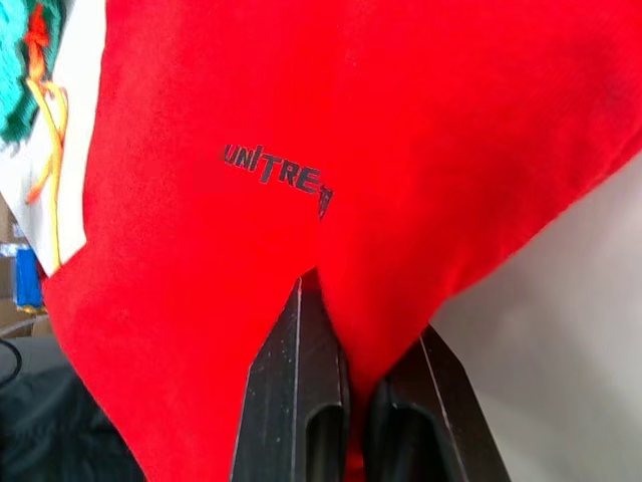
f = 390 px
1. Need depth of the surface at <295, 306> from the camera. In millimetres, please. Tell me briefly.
It's roughly 67 millimeters from the lens.
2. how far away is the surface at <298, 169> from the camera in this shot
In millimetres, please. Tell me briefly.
103 millimeters from the camera.
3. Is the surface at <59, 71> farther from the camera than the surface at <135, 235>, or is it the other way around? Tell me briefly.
The farther one is the surface at <59, 71>.
